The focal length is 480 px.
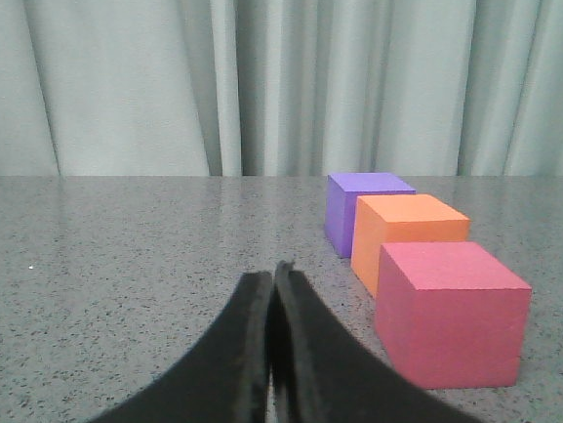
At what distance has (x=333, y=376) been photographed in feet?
0.24

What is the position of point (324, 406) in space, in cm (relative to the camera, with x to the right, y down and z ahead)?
(0.6, 2.5, 6.4)

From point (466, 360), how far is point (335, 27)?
18.90 inches

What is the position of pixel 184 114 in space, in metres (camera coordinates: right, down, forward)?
(-0.127, -0.127, 0.624)

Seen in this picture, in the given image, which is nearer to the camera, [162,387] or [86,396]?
[162,387]

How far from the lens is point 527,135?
0.68 meters

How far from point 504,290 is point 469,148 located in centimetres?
49.7

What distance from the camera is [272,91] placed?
2.059 feet

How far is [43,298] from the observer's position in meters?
0.34

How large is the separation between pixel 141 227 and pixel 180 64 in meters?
0.24

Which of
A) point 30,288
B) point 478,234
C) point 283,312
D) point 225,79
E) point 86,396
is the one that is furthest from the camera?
point 225,79

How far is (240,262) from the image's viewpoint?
0.40 metres

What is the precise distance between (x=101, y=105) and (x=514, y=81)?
0.55 meters

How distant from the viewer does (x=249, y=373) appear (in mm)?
74

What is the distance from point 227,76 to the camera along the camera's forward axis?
60.5 centimetres

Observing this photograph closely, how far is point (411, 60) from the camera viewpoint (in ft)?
2.09

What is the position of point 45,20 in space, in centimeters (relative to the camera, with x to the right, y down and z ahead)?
(-28.9, -23.4, 57.6)

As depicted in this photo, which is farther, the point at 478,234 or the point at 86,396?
the point at 478,234

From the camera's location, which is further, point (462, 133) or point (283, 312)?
point (462, 133)

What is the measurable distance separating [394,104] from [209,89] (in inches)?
10.04

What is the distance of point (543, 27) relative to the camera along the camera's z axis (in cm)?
62.3

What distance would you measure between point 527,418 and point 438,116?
0.49 metres

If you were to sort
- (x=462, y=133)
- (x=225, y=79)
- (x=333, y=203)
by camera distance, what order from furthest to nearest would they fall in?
(x=462, y=133) → (x=225, y=79) → (x=333, y=203)
